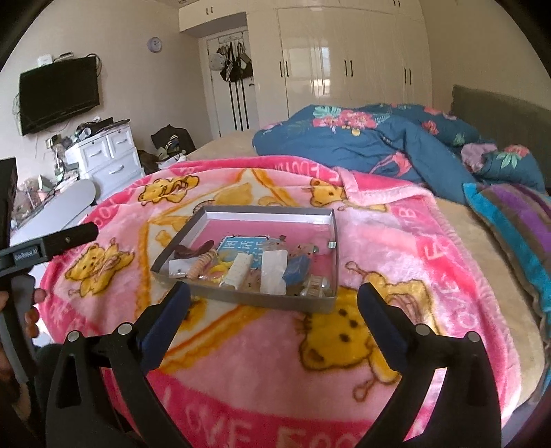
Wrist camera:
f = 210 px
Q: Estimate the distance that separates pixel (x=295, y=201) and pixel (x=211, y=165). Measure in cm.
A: 43.7
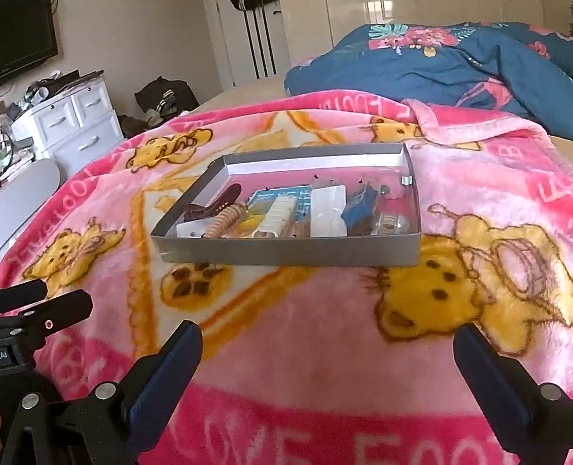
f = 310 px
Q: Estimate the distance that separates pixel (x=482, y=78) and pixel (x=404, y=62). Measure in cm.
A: 18.9
